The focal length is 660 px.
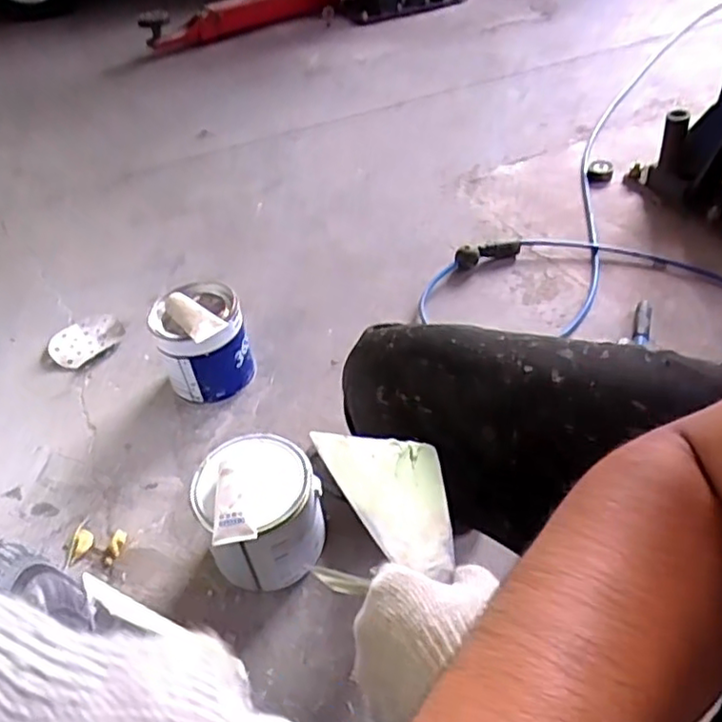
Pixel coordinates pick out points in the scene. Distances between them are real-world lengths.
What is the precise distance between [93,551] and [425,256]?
84.1 centimetres

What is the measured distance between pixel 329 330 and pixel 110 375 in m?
0.418

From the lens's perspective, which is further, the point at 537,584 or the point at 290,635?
the point at 290,635

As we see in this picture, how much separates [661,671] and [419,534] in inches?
8.87

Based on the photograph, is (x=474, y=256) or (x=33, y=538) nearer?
(x=33, y=538)

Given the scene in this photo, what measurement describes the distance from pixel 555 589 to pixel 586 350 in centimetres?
31.1

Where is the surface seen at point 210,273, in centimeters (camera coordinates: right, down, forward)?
(-34.2, -19.8, 148.9)

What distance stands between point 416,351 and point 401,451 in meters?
0.086

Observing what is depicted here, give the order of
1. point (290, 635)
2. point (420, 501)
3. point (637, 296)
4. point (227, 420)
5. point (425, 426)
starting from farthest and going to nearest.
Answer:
point (637, 296) → point (227, 420) → point (290, 635) → point (425, 426) → point (420, 501)

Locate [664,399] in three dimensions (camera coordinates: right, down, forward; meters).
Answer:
(0.212, 0.027, 0.459)

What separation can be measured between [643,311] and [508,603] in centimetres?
108.2

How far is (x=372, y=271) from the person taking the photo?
1409mm

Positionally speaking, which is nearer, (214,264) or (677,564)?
(677,564)

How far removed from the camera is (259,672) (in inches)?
31.00

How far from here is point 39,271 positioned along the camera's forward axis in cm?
153.3

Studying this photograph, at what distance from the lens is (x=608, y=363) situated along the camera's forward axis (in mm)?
478

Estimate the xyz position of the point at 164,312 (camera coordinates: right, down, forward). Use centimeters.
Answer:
(-33.3, -8.1, 111.3)

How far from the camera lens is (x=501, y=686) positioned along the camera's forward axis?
0.165m

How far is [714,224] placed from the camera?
145.6 centimetres

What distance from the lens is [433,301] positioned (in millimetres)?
1215

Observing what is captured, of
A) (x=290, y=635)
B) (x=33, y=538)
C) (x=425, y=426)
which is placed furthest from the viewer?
(x=33, y=538)

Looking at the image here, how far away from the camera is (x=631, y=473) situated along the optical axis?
0.258 m

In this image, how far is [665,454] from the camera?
269 millimetres
